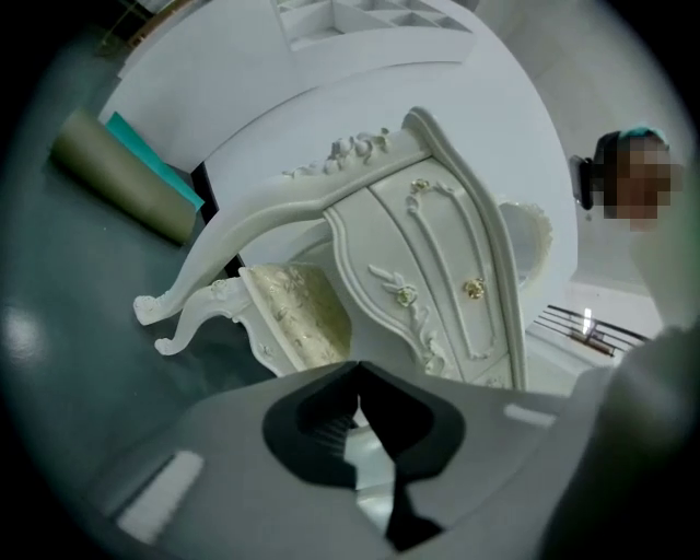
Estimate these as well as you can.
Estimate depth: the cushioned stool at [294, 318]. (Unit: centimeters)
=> Depth: 22.7cm.
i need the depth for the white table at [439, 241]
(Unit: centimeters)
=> 19.1cm.
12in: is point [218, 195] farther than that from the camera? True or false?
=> true
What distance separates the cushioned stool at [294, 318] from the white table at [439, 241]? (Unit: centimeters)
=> Best guess: 22.2cm.
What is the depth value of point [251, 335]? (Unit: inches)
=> Point [251, 335] sits about 8.6in away.
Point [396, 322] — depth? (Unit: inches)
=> About 8.4in.
